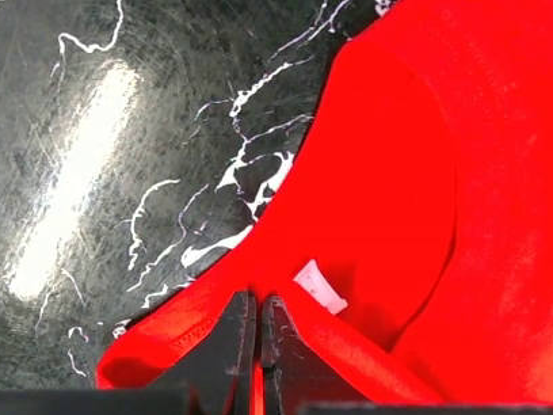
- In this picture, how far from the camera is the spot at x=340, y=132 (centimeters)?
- The depth is 19.3cm.
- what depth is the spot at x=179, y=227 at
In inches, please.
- Close to 7.9in.
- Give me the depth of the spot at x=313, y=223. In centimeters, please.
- About 20.0cm from the camera.
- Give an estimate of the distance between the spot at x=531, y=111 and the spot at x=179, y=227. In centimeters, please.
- My estimate is 13.8cm.
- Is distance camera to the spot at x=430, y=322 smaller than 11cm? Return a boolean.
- false
